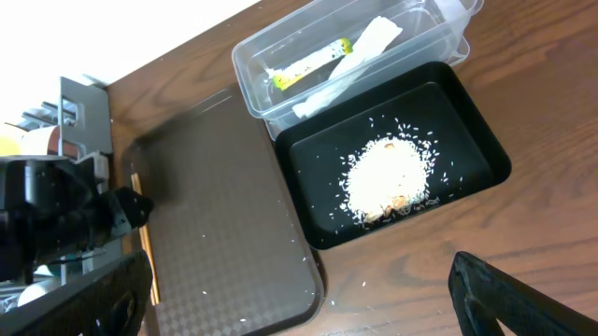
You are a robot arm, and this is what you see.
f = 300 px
the black tray at (422, 98) real width (centimetres): 19
the brown tray at (241, 287) distance from viewpoint (centimetres): 46
the black tray at (422, 98) distance from viewpoint (centimetres): 44
real length of the black tray at (422, 98) (centimetres): 28
